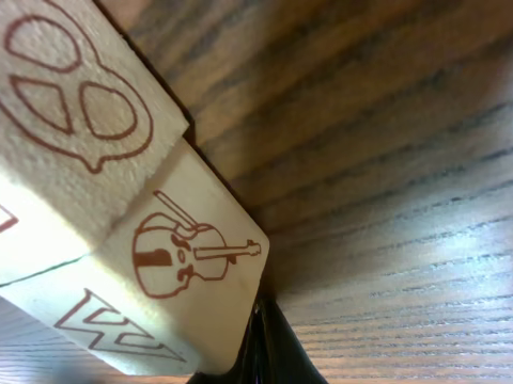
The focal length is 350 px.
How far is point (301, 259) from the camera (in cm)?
8.0
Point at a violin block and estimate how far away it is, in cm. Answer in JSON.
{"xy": [146, 302], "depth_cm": 4.9}
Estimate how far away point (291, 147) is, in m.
0.06
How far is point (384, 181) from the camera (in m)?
0.06
